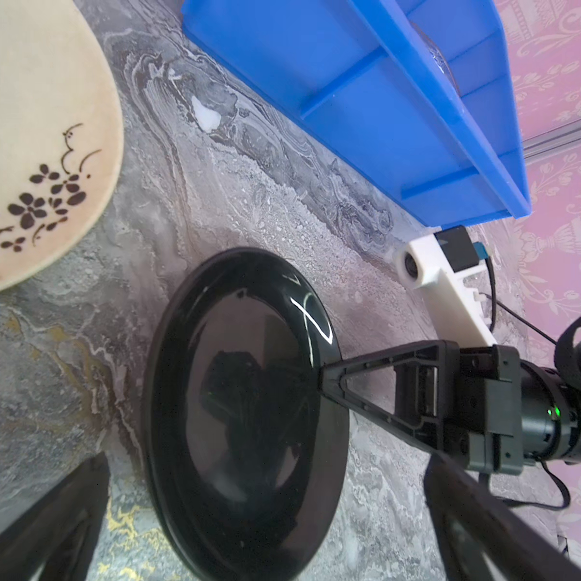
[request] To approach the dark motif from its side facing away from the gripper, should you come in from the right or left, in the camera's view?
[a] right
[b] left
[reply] [b]
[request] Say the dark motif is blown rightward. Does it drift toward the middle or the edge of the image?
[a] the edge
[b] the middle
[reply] [b]
